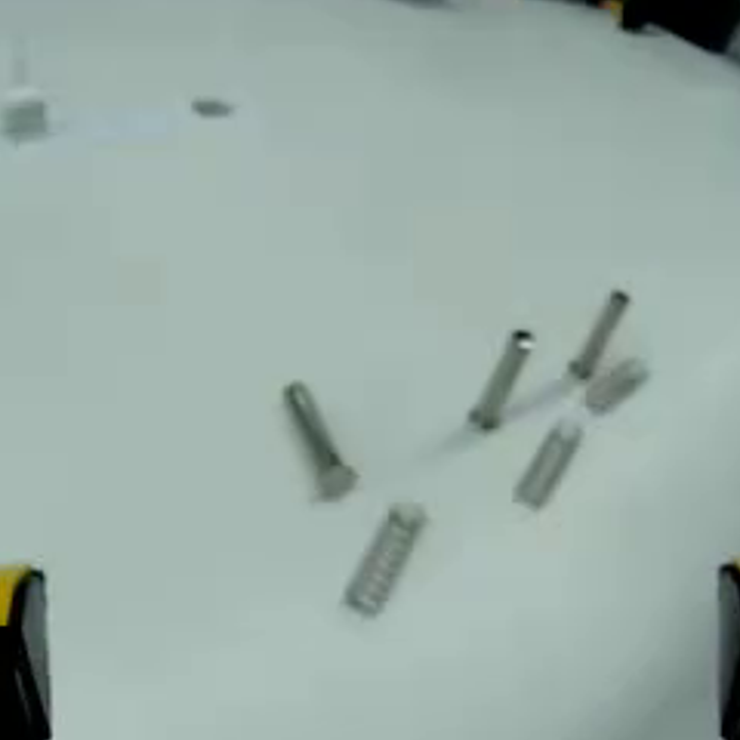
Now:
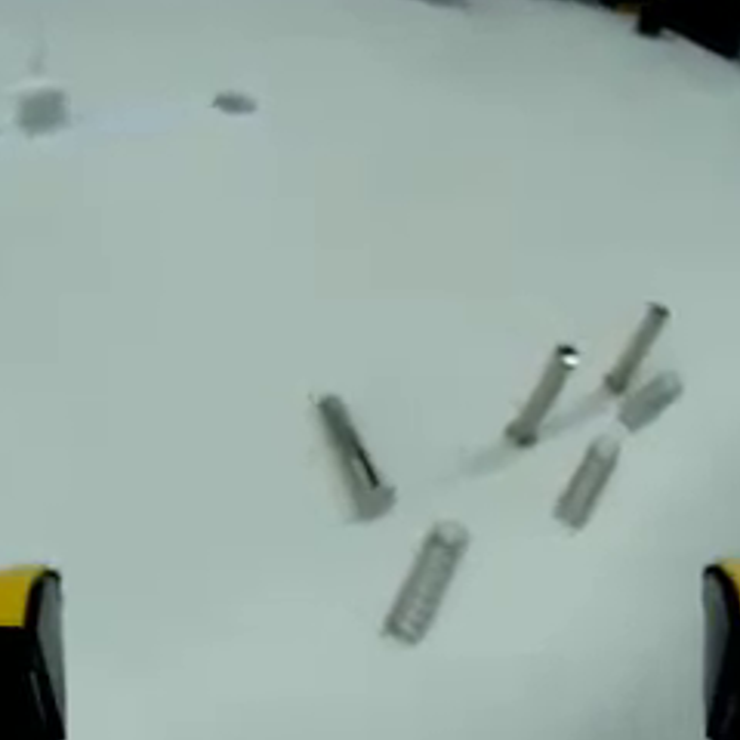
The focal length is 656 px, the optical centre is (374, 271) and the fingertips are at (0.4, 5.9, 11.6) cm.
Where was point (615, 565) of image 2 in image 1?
[578, 543]
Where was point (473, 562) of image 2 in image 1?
[432, 539]
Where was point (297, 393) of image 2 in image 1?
[266, 384]
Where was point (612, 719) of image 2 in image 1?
[580, 698]
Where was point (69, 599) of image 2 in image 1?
[52, 600]
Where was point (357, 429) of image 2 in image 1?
[321, 414]
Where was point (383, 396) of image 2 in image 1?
[349, 383]
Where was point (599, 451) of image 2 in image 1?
[561, 434]
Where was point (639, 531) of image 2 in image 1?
[604, 511]
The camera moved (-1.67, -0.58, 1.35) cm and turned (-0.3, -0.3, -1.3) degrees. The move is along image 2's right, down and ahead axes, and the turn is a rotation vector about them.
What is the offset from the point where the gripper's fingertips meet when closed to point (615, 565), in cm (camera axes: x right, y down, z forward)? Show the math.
In image 1: (578, 543)
Lens distortion: too large to triangulate
Depth ≈ 25.8 cm
Right of the camera ≈ 10.8 cm
Down from the camera ≈ 13.2 cm
From the fingertips = (right, down, depth) - fingertips = (10.8, 13.2, 25.8) - (0.4, 5.9, 11.6) = (10.4, 7.3, 14.2) cm
Would closing now pinch that exact spot? no
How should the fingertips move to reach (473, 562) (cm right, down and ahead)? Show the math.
In image 1: (432, 539)
Lens distortion: too large to triangulate
Depth ≈ 24.8 cm
Right of the camera ≈ 4.1 cm
Down from the camera ≈ 12.0 cm
From the fingertips = (right, down, depth) - fingertips = (4.1, 12.0, 24.8) - (0.4, 5.9, 11.6) = (3.7, 6.1, 13.2) cm
Would closing now pinch that exact spot? no
